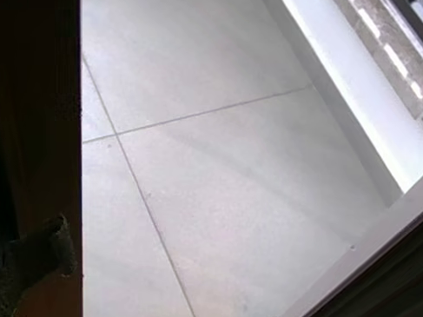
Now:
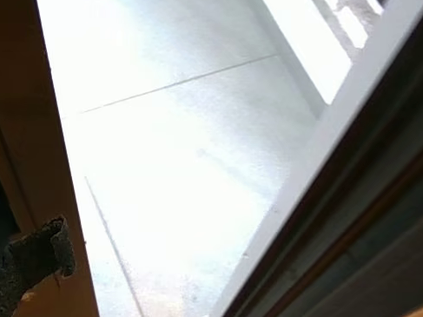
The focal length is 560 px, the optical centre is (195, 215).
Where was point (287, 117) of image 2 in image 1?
[324, 144]
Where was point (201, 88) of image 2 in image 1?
[246, 113]
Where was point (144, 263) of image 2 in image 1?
[197, 273]
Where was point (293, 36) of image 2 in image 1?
[333, 69]
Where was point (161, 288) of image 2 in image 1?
[214, 298]
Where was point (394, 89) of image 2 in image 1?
out of view
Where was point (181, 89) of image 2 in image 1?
[226, 113]
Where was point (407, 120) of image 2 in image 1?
out of view
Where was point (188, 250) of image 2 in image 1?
[237, 263]
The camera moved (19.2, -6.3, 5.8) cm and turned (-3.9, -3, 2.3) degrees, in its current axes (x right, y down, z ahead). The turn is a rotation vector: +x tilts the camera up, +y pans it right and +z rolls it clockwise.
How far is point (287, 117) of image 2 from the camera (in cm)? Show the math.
Match in image 1: (324, 144)
Lens distortion: small
Corrected for the turn = (324, 144) rotated by (3.9, 3, -2.3) degrees = (353, 98)
Shift in x = 353 − 287 = 66 px
Pixels from centre = 353 − 195 = 158 px
Depth = (focal length × move right − pixels from centre × move ahead) ÷ shift = (560 × 19.2 − 158 × 5.8) ÷ 66 = (10752 − 916.4) ÷ 66 = 9835.6 ÷ 66 = 149.0 cm
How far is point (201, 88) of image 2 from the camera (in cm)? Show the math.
Match in image 1: (246, 113)
Lens distortion: small
Corrected for the turn = (246, 113) rotated by (3.9, 3, -2.3) degrees = (272, 70)
Shift in x = 272 − 201 = 71 px
Pixels from centre = 272 − 195 = 77 px
Depth = (focal length × move right − pixels from centre × move ahead) ÷ shift = (560 × 19.2 − 77 × 5.8) ÷ 71 = (10752 − 446.6) ÷ 71 = 10305.4 ÷ 71 = 145.1 cm
